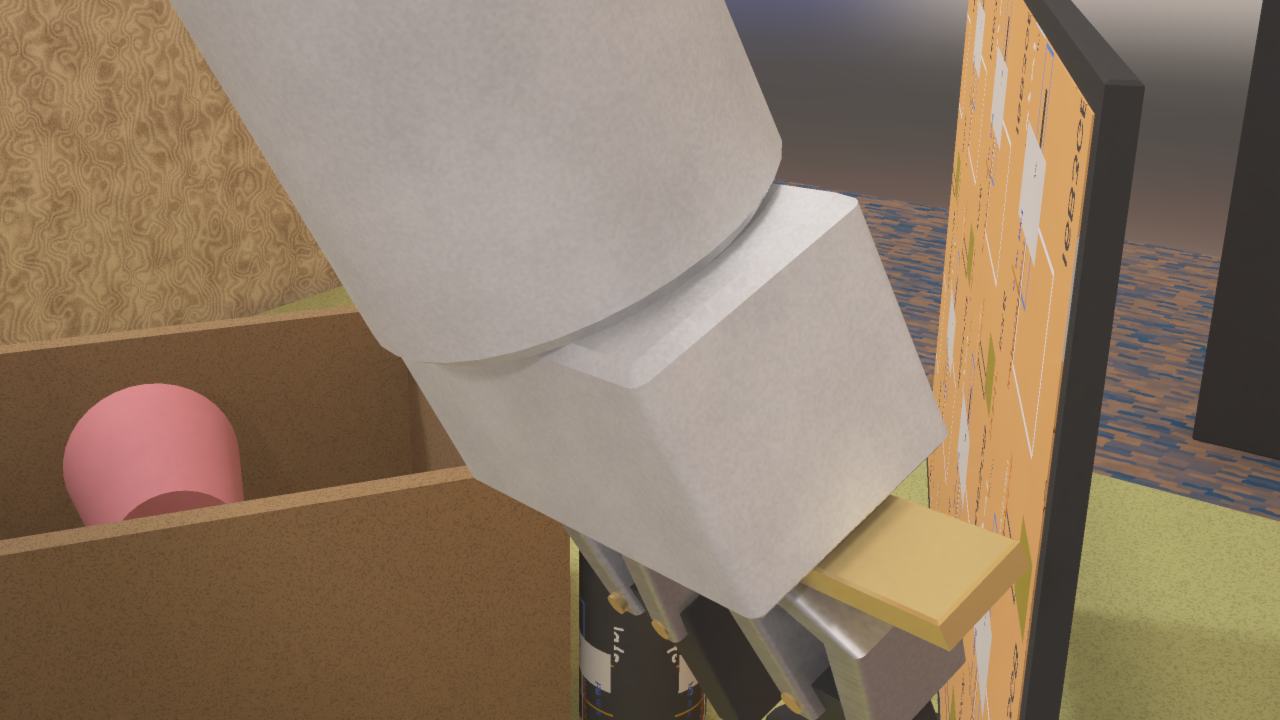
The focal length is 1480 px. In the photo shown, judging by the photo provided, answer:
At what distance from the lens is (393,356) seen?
909 mm

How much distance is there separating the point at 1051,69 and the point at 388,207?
25.4 cm

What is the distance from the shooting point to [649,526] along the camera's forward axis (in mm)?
223

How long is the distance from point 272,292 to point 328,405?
0.549m

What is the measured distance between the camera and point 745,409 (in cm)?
20.5

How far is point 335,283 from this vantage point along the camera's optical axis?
4.873 feet

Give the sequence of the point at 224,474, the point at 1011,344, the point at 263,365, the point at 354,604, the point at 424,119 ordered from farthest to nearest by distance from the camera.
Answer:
1. the point at 263,365
2. the point at 224,474
3. the point at 354,604
4. the point at 1011,344
5. the point at 424,119

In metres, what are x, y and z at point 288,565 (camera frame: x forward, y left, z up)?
(0.656, 0.155, -0.091)

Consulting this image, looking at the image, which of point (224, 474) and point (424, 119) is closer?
point (424, 119)

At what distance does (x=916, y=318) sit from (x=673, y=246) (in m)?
3.992

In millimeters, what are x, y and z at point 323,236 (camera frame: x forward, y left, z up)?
(210, 45, 17)

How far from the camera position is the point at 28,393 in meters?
0.829

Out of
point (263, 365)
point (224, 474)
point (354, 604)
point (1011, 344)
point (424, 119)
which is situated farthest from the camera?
point (263, 365)

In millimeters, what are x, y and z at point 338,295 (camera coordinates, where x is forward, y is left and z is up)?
(1451, 295, 63)

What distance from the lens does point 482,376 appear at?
23.8 centimetres

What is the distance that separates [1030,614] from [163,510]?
454 mm

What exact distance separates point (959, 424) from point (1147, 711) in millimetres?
272

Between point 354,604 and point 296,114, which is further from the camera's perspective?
point 354,604

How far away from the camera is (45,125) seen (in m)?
1.182

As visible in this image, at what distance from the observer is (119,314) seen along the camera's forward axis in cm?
128.0

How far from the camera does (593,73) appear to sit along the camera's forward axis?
189 mm

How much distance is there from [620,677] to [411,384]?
263 mm
